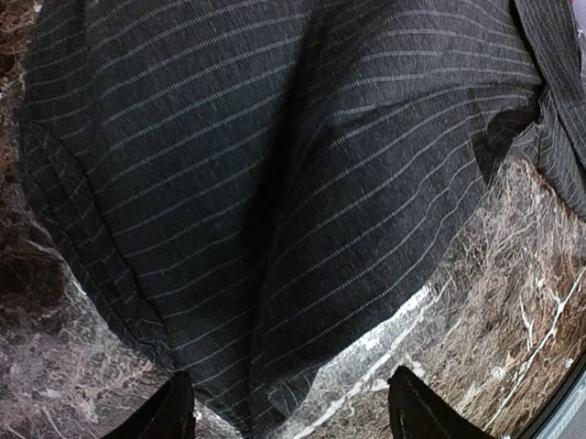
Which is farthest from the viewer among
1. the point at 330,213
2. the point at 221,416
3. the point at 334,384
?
the point at 334,384

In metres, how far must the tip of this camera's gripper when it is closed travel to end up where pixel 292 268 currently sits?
0.05

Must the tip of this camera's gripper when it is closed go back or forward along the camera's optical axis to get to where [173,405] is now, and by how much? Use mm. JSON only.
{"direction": "back", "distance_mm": 19}

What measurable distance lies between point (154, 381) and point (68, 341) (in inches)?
2.13

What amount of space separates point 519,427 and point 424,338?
0.23 metres

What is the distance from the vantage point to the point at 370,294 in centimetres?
13.2

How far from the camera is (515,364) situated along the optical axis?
0.718 feet

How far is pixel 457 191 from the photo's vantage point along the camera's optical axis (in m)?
0.17

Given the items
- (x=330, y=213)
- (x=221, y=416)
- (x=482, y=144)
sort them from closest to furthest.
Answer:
(x=330, y=213) < (x=221, y=416) < (x=482, y=144)

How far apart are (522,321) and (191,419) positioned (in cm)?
28.1

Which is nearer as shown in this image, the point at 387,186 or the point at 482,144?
the point at 387,186

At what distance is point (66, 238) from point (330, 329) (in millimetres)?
135

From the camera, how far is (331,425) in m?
0.17

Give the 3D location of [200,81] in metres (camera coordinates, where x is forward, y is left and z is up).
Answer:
(0.131, 0.038, 0.064)

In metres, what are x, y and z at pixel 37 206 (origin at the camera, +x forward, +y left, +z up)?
(0.128, 0.129, 0.008)

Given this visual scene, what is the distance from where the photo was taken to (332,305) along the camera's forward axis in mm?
131

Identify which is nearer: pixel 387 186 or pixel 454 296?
pixel 387 186

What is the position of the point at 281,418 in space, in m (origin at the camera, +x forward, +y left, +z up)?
(0.151, 0.002, -0.110)

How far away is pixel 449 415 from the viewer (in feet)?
0.19

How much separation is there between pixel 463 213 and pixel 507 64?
15.1 centimetres

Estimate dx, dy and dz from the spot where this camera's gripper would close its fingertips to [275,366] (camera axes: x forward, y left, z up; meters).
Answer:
(0.045, 0.007, -0.014)

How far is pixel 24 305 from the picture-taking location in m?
0.13

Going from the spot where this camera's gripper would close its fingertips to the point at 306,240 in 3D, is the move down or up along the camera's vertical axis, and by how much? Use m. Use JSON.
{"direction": "up", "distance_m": 0.045}

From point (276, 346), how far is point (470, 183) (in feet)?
0.53

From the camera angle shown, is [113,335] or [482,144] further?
[482,144]

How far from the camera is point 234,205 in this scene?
0.15m

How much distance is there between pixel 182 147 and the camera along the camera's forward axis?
0.443 ft
